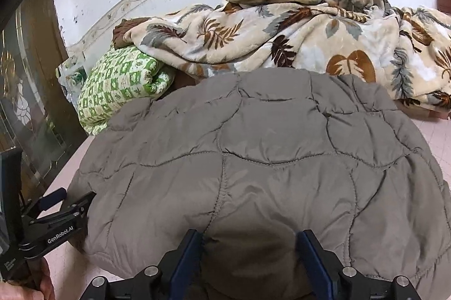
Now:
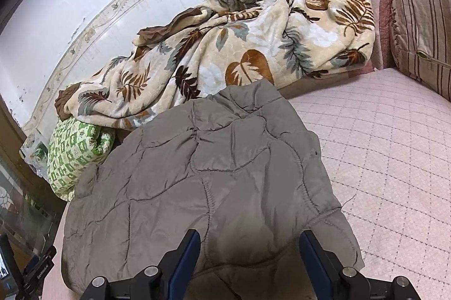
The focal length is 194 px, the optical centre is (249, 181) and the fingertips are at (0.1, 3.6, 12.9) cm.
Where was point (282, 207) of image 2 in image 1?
[433, 224]
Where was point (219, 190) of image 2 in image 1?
[365, 184]
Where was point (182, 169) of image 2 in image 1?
[320, 141]
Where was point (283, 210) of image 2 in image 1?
[434, 227]
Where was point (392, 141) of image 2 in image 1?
out of view
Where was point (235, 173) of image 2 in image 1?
[377, 171]
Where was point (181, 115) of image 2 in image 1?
[294, 79]
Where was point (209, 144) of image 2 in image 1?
[345, 125]
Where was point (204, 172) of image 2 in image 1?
[345, 156]
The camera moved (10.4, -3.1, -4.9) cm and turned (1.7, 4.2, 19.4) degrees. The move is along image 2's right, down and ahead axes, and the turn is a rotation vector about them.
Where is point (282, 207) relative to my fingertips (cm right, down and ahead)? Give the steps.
In image 1: (433, 224)
Lens distortion: too large to triangulate
Estimated depth ≈ 14.9 cm
Right of the camera = (x - centre x) · depth / focal length = (282 - 249) · 14.9 / 194 = 2.5 cm
Down from the camera = (y - centre y) · depth / focal length = (207 - 181) · 14.9 / 194 = 2.0 cm
From the fingertips = (right, down, depth) - fingertips = (2.5, 2.0, 14.9) - (0.1, 3.6, 12.9) = (2.4, -1.6, 2.0) cm
Between the fingers? no
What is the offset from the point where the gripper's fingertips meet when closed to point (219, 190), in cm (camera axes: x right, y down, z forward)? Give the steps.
In image 1: (365, 184)
Lens distortion: too large to triangulate
Estimated depth ≈ 18.0 cm
Right of the camera = (x - centre x) · depth / focal length = (219 - 249) · 18.0 / 194 = -2.8 cm
Down from the camera = (y - centre y) · depth / focal length = (190 - 181) · 18.0 / 194 = 0.8 cm
From the fingertips = (right, down, depth) - fingertips = (-2.8, 0.8, 18.0) - (0.1, 3.6, 12.9) = (-2.9, -2.8, 5.1) cm
Between the fingers? no
